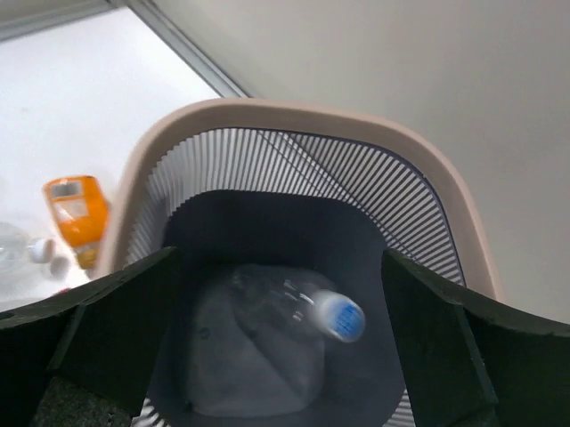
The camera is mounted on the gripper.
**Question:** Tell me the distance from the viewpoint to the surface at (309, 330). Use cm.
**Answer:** Roughly 45.5 cm

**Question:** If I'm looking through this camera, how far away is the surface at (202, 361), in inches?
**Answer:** Roughly 17.2 in

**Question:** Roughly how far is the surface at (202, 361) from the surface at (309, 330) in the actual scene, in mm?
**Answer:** Roughly 141 mm

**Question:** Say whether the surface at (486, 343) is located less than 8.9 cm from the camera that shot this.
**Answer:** Yes

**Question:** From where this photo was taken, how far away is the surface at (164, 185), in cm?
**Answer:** Roughly 26.2 cm

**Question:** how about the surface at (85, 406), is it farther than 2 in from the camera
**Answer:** Yes

